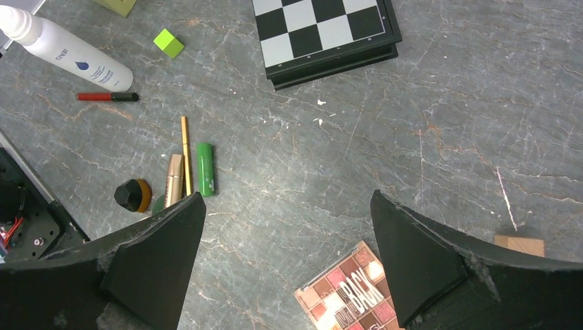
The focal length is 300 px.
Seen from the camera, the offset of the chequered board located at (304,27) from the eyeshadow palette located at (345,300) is 4.3 cm left, 31.3 cm up and 2.7 cm forward.
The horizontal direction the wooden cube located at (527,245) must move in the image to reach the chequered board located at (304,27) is left.
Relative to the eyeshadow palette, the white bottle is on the left in the image.
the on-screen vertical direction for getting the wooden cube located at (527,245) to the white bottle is up
